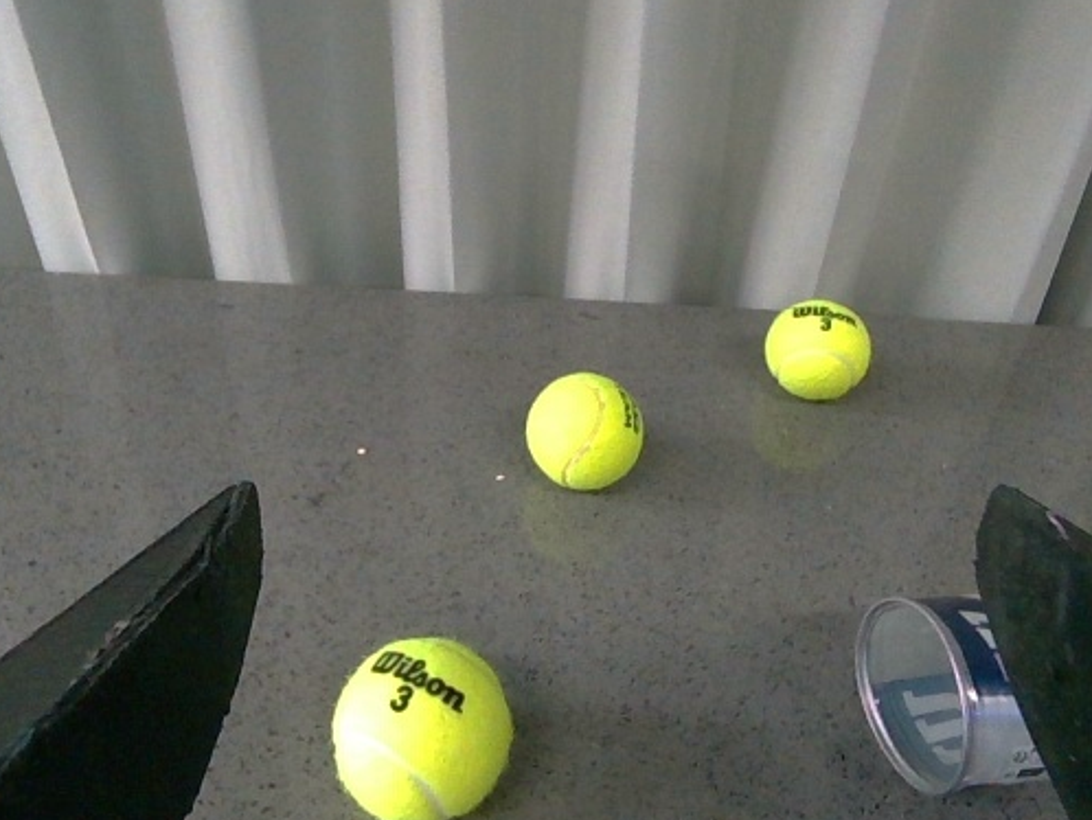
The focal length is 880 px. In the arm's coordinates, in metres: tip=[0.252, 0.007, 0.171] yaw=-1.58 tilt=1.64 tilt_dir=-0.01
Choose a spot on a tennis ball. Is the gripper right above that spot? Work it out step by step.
Tennis ball: pixel (424, 724)
Spot straight below the gripper: below the picture
Offset right in the picture ~ -0.042 m
Offset up in the picture ~ 0.137 m
Picture right, in the arm's axes = (cos(yaw), sin(yaw)) = (cos(-1.58), sin(-1.58)) = (-0.009, -1.000)
Picture up, in the arm's axes = (-sin(yaw), cos(yaw)) = (1.000, -0.009)
Move = offset right * picture right + offset up * picture up = -0.042 * (-0.009, -1.000) + 0.137 * (1.000, -0.009) = (0.137, 0.041) m
Goal = tip + move = (0.252, 0.007) + (0.137, 0.041) = (0.389, 0.048) m
Length of the move = sqrt(0.137**2 + 0.041**2) = 0.143 m
Lined up (within 0.02 m)? 0.143 >= 0.02, so no
